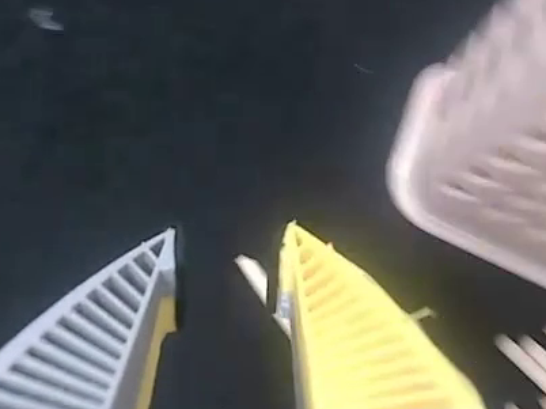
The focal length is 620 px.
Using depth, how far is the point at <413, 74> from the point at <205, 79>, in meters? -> I get 0.087 m.
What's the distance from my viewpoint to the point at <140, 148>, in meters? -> I'd say 0.223 m.
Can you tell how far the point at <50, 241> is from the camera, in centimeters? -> Its depth is about 20.8 cm.
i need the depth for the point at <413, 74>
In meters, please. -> Estimated at 0.257 m.
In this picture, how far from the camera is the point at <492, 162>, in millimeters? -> 188 mm, roughly.
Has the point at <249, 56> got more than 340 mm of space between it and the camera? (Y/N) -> N
